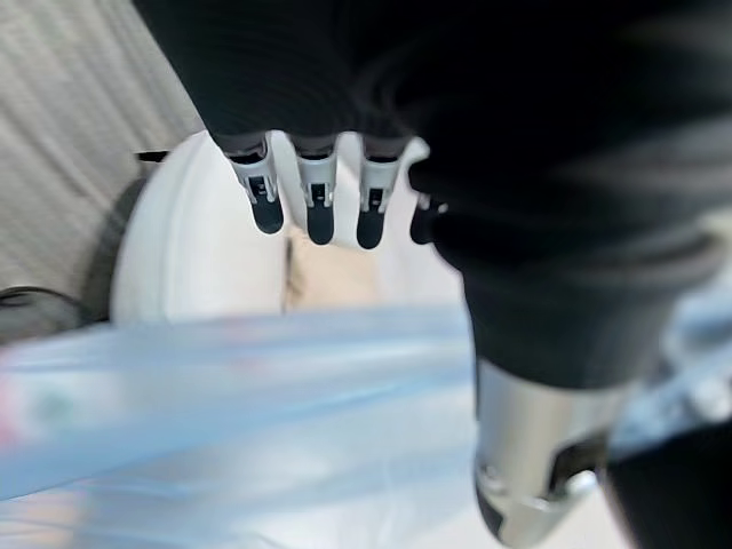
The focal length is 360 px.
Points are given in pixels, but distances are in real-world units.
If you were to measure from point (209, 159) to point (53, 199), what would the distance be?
0.360m

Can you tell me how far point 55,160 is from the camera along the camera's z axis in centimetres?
75.4

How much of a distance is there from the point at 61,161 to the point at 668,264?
1.046m

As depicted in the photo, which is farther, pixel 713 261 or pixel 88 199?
pixel 88 199

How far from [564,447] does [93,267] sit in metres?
0.979

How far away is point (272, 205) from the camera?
18.2 cm

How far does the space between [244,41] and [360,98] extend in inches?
0.98

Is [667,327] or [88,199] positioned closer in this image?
[667,327]

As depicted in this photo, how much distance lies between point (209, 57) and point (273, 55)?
15mm

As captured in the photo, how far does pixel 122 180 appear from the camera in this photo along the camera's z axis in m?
0.916

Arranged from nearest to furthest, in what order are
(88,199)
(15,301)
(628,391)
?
(628,391), (15,301), (88,199)

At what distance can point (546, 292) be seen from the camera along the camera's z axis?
0.068 m

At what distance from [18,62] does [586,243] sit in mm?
1090

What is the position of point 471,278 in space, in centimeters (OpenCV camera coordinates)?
(2.0, -0.4, 7.4)

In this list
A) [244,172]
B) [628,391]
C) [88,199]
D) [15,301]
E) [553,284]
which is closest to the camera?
[553,284]

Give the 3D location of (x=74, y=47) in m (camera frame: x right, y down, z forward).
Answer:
(-0.709, -0.589, 0.840)

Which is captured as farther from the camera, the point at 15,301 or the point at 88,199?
the point at 88,199

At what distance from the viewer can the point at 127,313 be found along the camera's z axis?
586 mm

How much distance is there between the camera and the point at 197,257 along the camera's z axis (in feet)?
1.959

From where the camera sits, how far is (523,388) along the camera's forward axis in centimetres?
8.9

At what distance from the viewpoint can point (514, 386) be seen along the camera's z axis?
0.297 feet

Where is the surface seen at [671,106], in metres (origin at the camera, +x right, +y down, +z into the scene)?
(0.042, -0.026, 0.050)

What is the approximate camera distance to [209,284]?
60.0cm
